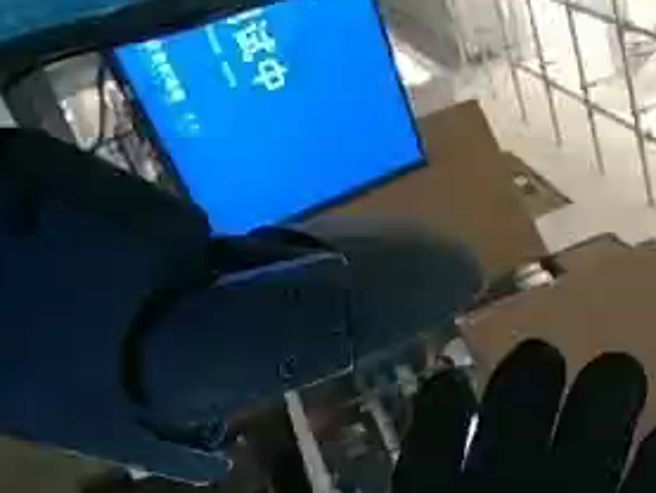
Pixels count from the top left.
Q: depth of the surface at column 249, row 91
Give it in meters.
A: 1.29
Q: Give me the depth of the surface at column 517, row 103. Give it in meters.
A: 5.19
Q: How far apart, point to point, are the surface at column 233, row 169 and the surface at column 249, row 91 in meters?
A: 0.12
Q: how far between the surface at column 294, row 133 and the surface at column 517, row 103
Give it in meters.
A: 4.08
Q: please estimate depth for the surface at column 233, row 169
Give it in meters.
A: 1.33
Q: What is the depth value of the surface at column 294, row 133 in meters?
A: 1.32
